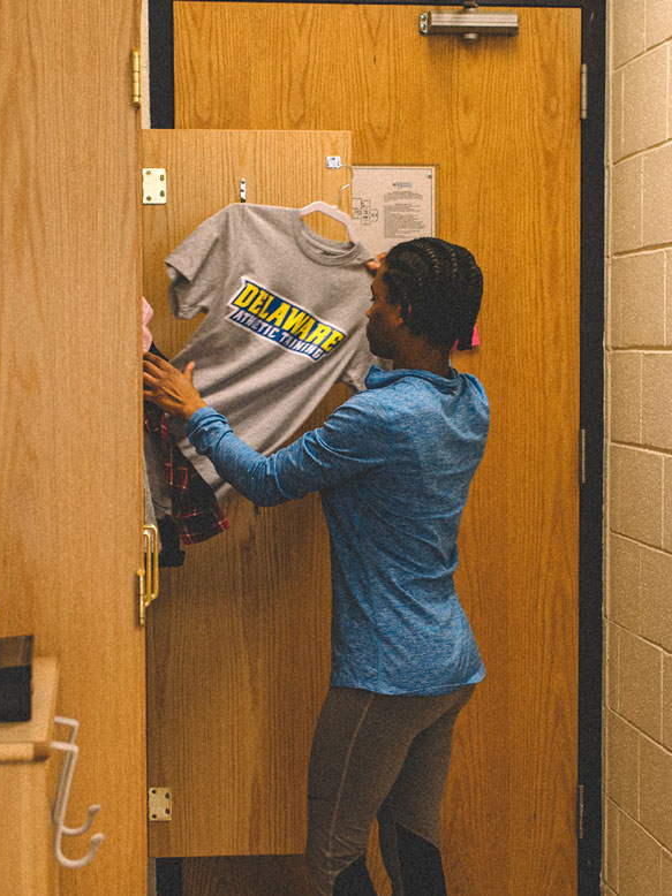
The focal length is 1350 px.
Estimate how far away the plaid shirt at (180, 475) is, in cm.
256.2
